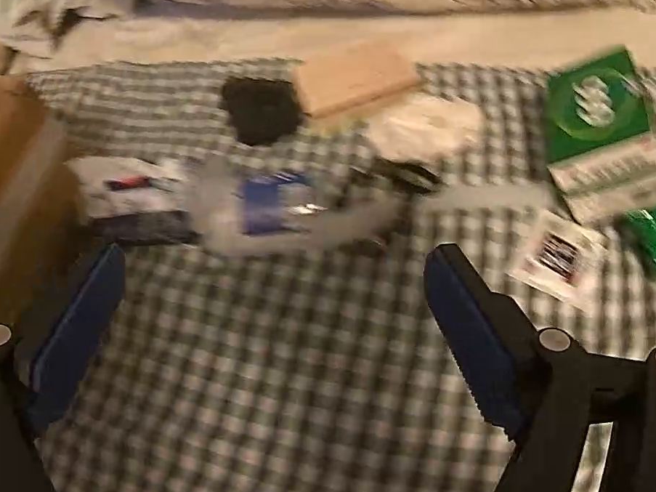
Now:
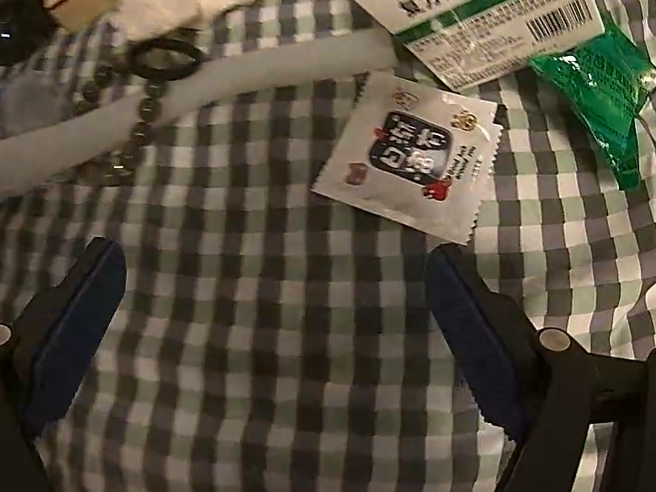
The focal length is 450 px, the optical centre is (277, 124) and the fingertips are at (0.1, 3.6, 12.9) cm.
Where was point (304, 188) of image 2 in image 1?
[497, 271]
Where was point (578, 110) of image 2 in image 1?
[646, 242]
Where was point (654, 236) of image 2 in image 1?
out of view
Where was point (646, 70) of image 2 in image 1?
out of view
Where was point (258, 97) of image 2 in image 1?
[469, 213]
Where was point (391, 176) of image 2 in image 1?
[547, 269]
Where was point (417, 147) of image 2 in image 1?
[561, 255]
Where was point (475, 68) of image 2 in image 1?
[596, 213]
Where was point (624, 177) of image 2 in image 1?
out of view
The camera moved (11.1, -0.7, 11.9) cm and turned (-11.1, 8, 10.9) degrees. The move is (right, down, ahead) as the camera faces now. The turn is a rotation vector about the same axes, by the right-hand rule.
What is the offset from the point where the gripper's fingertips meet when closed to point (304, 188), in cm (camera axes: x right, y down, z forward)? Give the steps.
In image 1: (497, 271)
Lens distortion: too large to triangulate
Estimated depth: about 18.0 cm
Right of the camera = (x - centre x) * depth / focal length = (304 - 277) * 18.0 / 450 = 1.1 cm
Down from the camera = (y - centre y) * depth / focal length = (188 - 124) * 18.0 / 450 = 2.6 cm
Offset = (right, down, depth) - fingertips = (1.1, 2.6, 18.0) - (0.1, 3.6, 12.9) = (1.0, -1.0, 5.1) cm
Would the fingertips close on that exact spot? no
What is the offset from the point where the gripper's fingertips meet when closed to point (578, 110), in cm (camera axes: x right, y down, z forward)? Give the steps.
In image 1: (646, 242)
Lens distortion: too large to triangulate
Estimated depth: about 13.8 cm
Right of the camera: about 11.0 cm
Down from the camera: about -0.5 cm
Offset = (right, down, depth) - fingertips = (11.0, -0.5, 13.8) - (0.1, 3.6, 12.9) = (10.9, -4.1, 0.9) cm
Would the fingertips close on that exact spot? no
